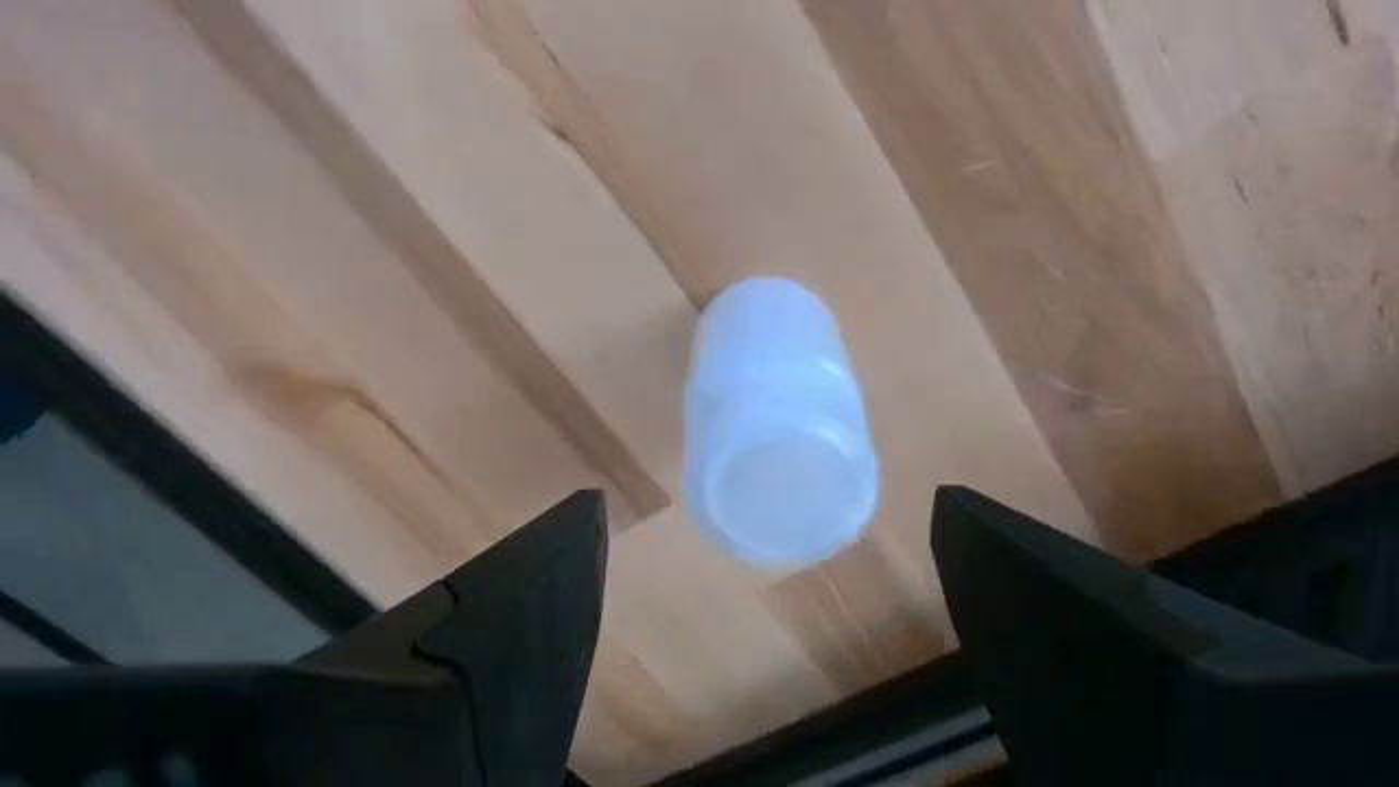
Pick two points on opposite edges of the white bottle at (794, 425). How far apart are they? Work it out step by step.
Physical span ≈ 3.0 cm
Endpoints: (685, 425), (868, 425)
Span in pixels = 868 - 685 = 183 px
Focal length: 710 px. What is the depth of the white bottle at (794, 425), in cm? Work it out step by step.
Depth = focal length × physical span / span in pixels = 710 × 3.0 / 183 = 11.6 cm
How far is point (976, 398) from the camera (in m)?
0.173
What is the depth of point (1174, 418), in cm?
17.4
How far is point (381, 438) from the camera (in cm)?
18.1
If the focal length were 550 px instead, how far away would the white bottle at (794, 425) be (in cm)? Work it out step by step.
Depth = focal length × physical span / span in pixels = 550 × 3.0 / 183 = 9.0 cm
